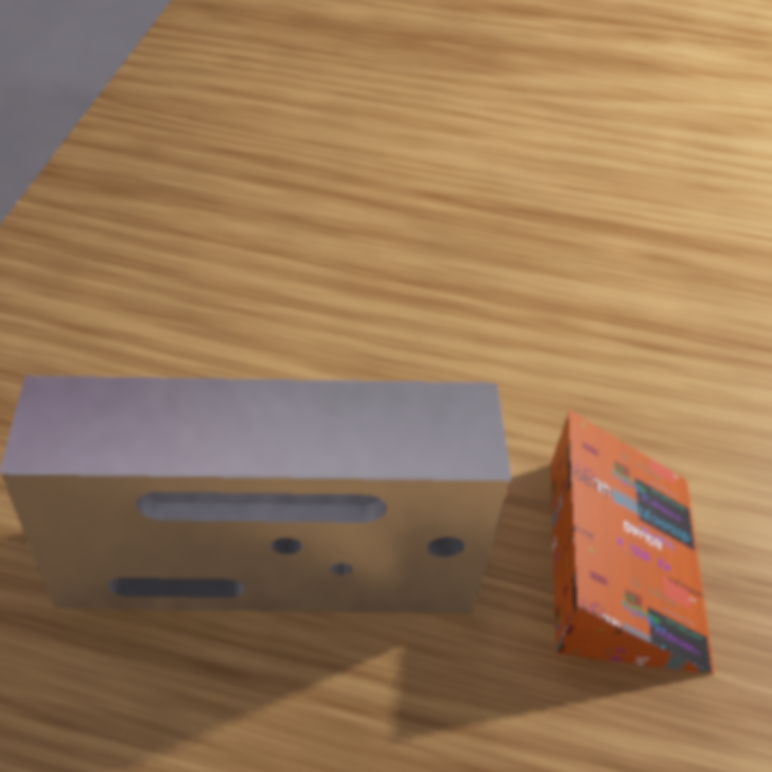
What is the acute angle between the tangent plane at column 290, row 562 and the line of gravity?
Around 1°.
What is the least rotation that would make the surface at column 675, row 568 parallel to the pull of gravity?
Around 57°.
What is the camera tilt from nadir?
Around 41°.
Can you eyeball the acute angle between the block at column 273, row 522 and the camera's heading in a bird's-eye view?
Around 83°.
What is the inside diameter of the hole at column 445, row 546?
Around 0.5in.
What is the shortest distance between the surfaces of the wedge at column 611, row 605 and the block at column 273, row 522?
Around 1.1in.
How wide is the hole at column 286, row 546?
Around 0.4in.
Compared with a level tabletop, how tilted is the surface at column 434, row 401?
Around 0°.
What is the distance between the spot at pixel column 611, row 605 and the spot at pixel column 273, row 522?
Around 4.5in.
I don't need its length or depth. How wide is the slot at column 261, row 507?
Around 0.6in.
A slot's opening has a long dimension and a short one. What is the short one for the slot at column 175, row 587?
Around 0.5in.
